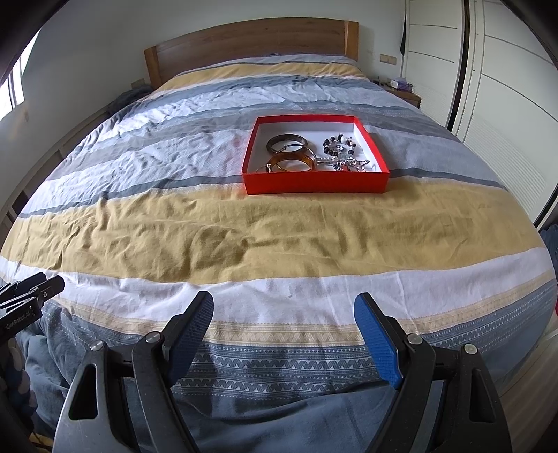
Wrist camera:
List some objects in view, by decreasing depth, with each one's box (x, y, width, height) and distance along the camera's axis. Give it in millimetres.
wooden nightstand: [379, 84, 42, 24], 1255 mm
red box: [242, 114, 148, 80], 400 mm
brown bangle: [266, 134, 42, 20], 382 mm
brown bangle: [265, 152, 51, 20], 320 mm
striped duvet: [0, 55, 557, 397], 281 mm

